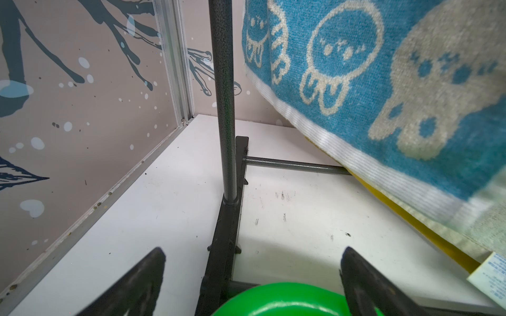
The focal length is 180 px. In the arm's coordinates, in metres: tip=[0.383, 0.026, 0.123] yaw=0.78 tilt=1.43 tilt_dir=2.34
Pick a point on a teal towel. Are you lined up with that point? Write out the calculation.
Teal towel: at (383, 81)
Spot straight below the gripper: below the image
Error right in the image ≈ 0.095 m
Error up in the image ≈ 0.092 m
Image right, in the arm's axes = (cos(yaw), sin(yaw)) = (cos(0.78), sin(0.78)) = (0.711, 0.703)
Image up, in the arm's axes = (-sin(yaw), cos(yaw)) = (-0.703, 0.711)
Move = error right × image right + error up × image up = 0.095 × (0.711, 0.703) + 0.092 × (-0.703, 0.711) = (0.003, 0.132) m
Goal = tip + move = (0.383, 0.026) + (0.003, 0.132) = (0.386, 0.158) m
Distance to move = √(0.003² + 0.132²) = 0.132 m
Lined up (within 0.02 m)? 0.132 ≥ 0.02, so no
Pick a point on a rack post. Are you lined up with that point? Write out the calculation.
Rack post: at (223, 96)
Spot straight below the gripper: below the image
Error right in the image ≈ -0.027 m
Error up in the image ≈ 0.105 m
Image right, in the arm's axes = (cos(yaw), sin(yaw)) = (cos(0.78), sin(0.78)) = (0.711, 0.703)
Image up, in the arm's axes = (-sin(yaw), cos(yaw)) = (-0.703, 0.711)
Move = error right × image right + error up × image up = -0.027 × (0.711, 0.703) + 0.105 × (-0.703, 0.711) = (-0.093, 0.056) m
Goal = tip + move = (0.383, 0.026) + (-0.093, 0.056) = (0.290, 0.082) m
Distance to move = √((-0.093)² + 0.056²) = 0.109 m
Lined up (within 0.02 m)? 0.109 ≥ 0.02, so no
